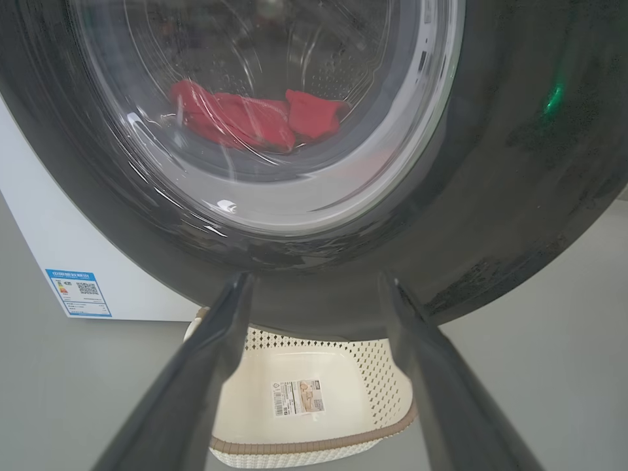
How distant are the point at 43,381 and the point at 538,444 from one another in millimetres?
826

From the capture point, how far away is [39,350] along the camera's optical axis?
518mm

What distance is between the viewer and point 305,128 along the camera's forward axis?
43.3cm

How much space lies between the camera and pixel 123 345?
55.0cm

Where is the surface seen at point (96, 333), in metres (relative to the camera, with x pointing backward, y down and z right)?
(-0.559, 0.176, -0.391)

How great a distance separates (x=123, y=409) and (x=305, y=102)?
1.718 ft

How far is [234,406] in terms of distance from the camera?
1.618 feet

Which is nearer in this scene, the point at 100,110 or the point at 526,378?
the point at 100,110

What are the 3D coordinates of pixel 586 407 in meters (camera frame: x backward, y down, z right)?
(-0.590, 0.342, 0.543)

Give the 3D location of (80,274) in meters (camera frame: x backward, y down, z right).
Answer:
(-0.484, 0.060, -0.360)

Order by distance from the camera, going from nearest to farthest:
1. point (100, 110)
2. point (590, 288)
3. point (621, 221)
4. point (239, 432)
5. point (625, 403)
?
point (100, 110), point (239, 432), point (625, 403), point (590, 288), point (621, 221)

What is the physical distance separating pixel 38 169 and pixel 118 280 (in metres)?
0.19

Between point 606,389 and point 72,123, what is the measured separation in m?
1.02

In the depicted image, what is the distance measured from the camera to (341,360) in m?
0.58

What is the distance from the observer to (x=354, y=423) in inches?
19.54

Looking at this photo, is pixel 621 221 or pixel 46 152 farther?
pixel 621 221

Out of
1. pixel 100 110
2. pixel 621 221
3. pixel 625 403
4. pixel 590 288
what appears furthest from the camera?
pixel 621 221

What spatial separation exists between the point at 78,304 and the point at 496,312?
877 millimetres

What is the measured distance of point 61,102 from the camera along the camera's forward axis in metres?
0.31

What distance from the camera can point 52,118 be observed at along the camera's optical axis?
312mm

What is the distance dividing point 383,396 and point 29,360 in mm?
580

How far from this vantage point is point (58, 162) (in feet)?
1.10

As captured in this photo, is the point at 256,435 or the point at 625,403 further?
the point at 625,403
